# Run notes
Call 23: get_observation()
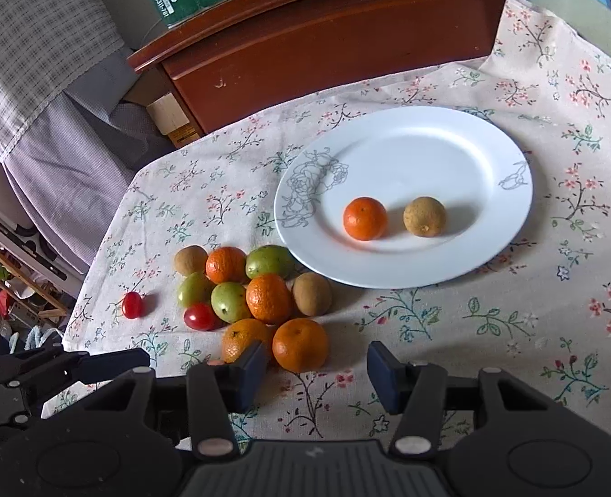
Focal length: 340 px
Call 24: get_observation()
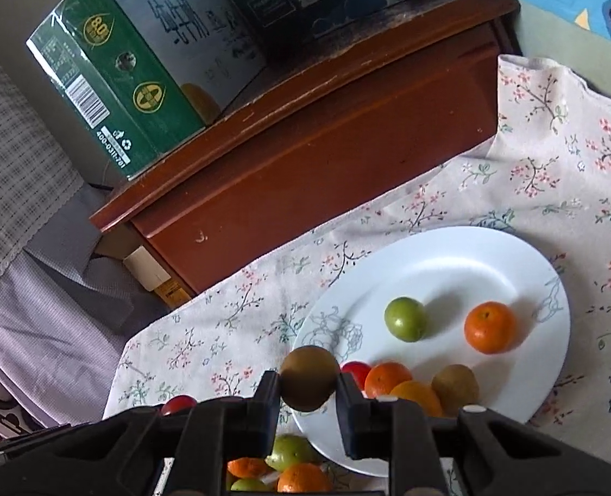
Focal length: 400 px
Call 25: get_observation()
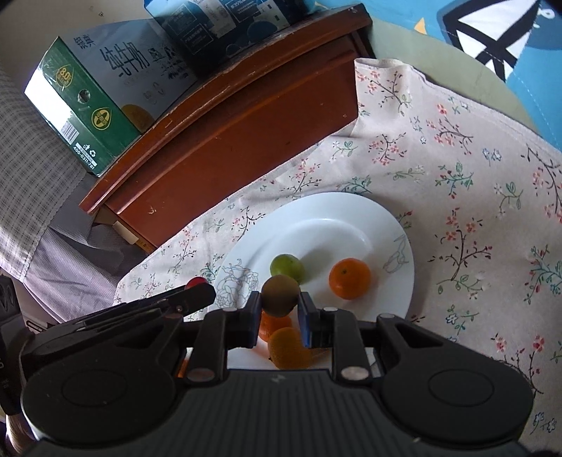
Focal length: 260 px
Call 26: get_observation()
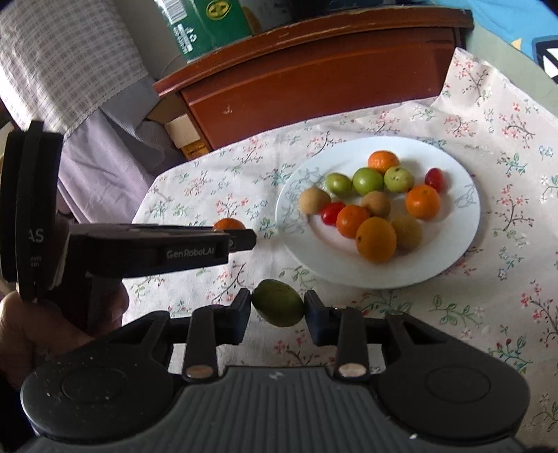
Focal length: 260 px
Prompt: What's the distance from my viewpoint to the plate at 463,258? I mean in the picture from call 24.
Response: Estimated at 294mm.

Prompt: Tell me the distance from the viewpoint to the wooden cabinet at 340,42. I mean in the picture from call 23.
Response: 332mm or so.

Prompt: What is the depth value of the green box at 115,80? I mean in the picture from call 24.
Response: Estimated at 327mm.

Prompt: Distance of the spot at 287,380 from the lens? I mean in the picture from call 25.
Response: 55mm from the camera.

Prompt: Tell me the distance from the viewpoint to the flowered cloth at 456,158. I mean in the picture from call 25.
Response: About 200mm from the camera.

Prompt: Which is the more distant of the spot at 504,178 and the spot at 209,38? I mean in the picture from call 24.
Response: The spot at 209,38 lies farther out.

